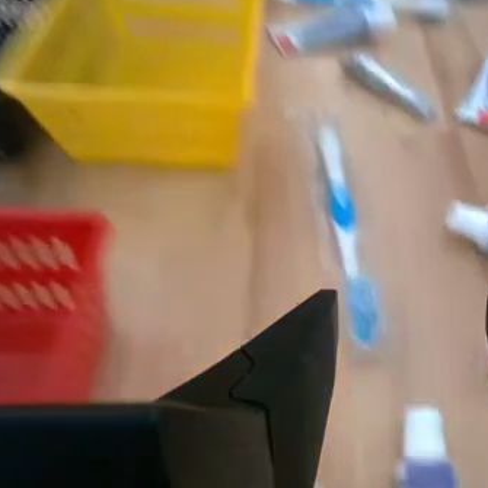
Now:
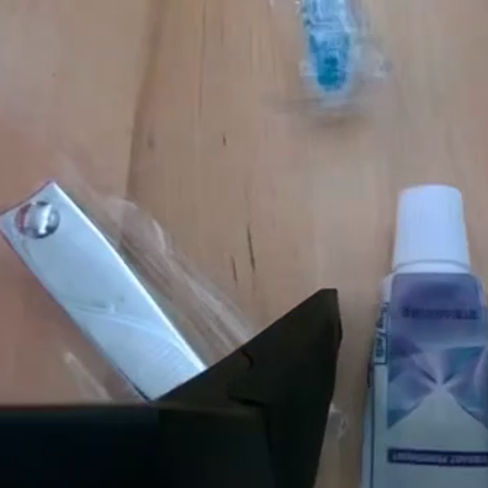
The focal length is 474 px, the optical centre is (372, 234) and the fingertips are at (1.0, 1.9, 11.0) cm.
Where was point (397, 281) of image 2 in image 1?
[408, 467]
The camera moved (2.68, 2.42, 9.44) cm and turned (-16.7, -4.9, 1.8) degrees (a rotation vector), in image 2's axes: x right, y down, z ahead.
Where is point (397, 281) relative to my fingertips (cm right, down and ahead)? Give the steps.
Same point in image 1: (408, 467)
Lens distortion: small
Corrected for the turn = (408, 467) rotated by (16.7, 4.9, -1.8) degrees = (449, 313)
Disparity in x = 449 − 397 = 52 px
Pixels from centre = 449 − 372 = 77 px
Depth = (focal length × move right − pixels from centre × move ahead) ÷ disparity = (474 × 2.68 − 77 × 9.44) ÷ 52 = (1270.32 − 726.88) ÷ 52 = 543.44 ÷ 52 = 10.5 cm
Right of the camera = (x − centre x) × depth ÷ focal length = (397 − 372) × 10.5 ÷ 474 = 0.6 cm
Down from the camera = (y − centre y) × depth ÷ focal length = (281 − 234) × 10.5 ÷ 474 = 1.0 cm
Offset = (right, down, depth) − fingertips = (0.6, 1.0, 10.5) − (1.0, 1.9, 11.0) = (-0.4, -0.9, -0.5) cm
Between the fingers? maybe
